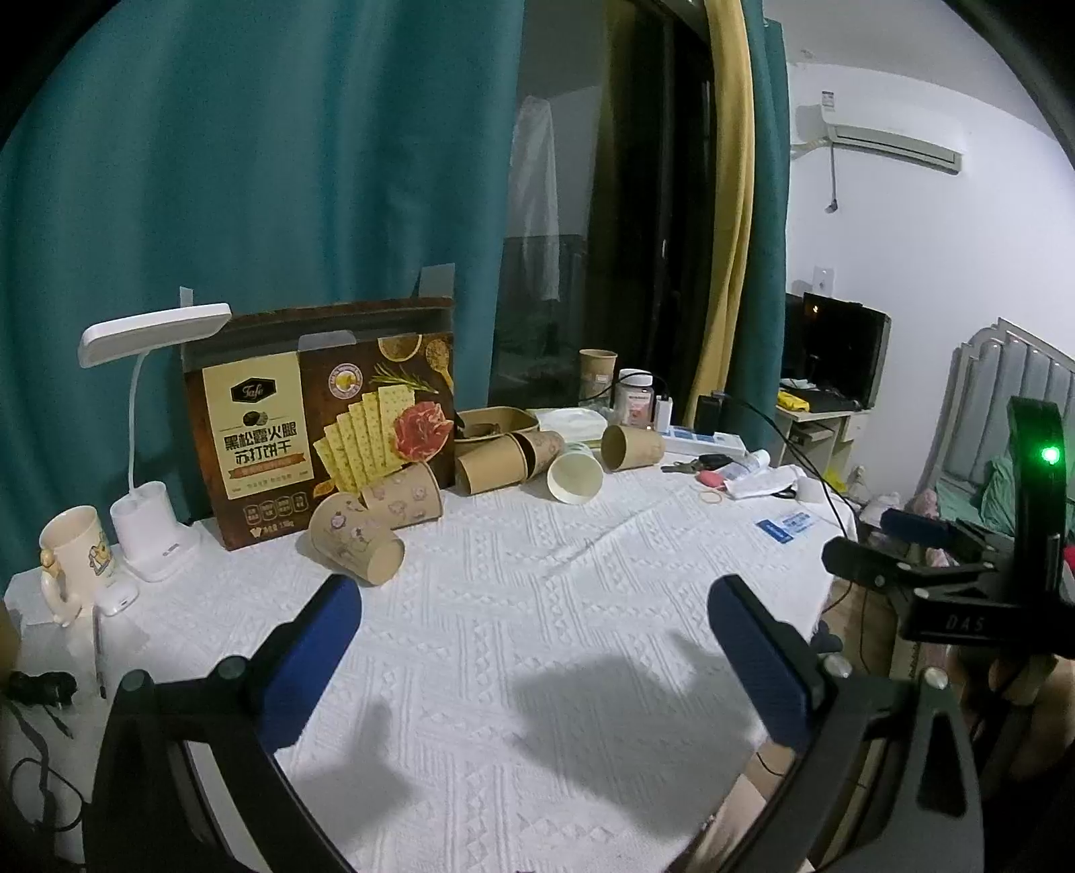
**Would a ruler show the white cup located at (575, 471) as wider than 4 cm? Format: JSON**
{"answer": true}

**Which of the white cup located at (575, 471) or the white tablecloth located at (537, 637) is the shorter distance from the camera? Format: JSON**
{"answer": "white tablecloth"}

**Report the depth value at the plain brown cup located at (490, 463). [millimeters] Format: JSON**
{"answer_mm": 552}

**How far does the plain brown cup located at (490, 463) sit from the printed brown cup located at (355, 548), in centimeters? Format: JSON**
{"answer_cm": 23.4}

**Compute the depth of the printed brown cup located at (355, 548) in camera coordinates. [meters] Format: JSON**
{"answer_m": 0.362}

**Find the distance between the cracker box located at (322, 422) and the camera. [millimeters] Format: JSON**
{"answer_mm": 426}

